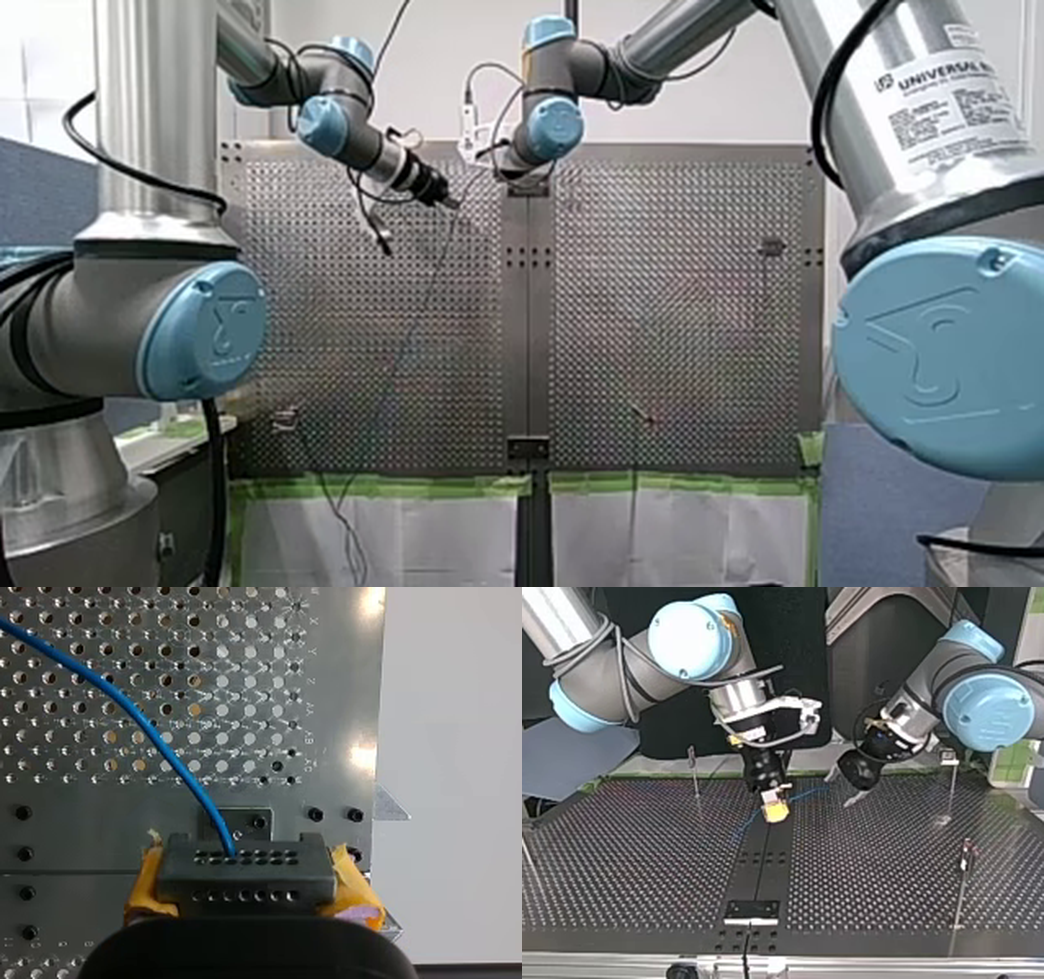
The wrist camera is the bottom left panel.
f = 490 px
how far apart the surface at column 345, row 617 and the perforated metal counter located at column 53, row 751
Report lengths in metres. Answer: about 0.225 metres
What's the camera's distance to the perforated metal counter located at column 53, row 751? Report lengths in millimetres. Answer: about 343 millimetres
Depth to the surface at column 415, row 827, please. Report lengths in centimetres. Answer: about 39.7 centimetres
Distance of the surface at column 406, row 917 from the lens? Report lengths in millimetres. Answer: about 415 millimetres
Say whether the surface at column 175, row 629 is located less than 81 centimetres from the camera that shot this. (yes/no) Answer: yes
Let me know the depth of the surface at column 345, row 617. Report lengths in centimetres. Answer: about 34.7 centimetres
